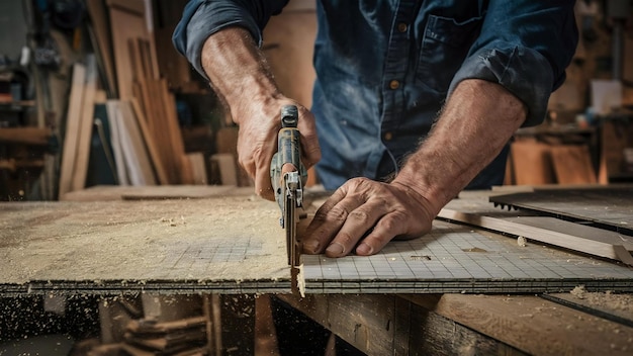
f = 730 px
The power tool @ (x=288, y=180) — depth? 36.2 in
